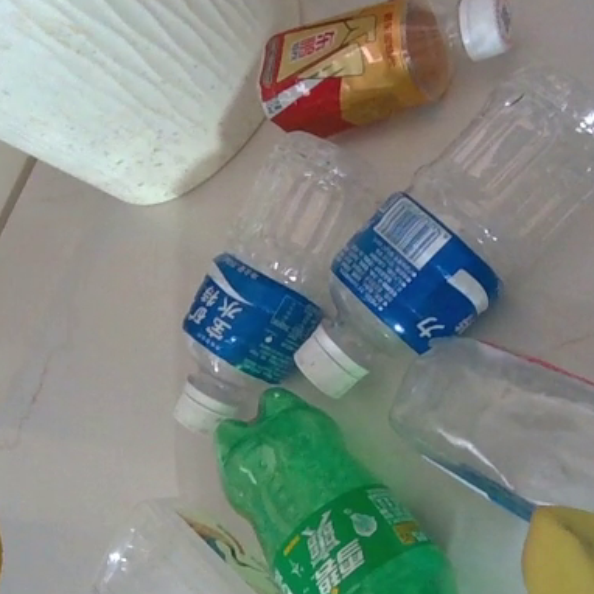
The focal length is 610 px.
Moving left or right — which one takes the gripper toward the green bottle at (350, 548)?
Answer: right
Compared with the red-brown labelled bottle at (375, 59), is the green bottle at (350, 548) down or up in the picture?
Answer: down
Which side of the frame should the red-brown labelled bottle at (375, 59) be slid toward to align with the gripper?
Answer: left
